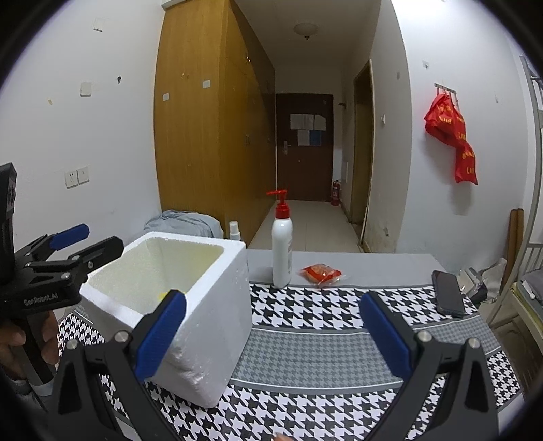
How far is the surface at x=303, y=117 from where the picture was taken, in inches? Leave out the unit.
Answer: 136.3
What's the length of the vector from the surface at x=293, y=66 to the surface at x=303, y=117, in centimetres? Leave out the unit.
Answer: 105.8
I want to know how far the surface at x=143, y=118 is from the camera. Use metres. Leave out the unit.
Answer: 1.231
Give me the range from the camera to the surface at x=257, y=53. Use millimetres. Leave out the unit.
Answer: 1984
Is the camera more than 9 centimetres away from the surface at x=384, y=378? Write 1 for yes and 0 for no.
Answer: 1
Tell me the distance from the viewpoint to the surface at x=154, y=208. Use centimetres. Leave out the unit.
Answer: 152.0
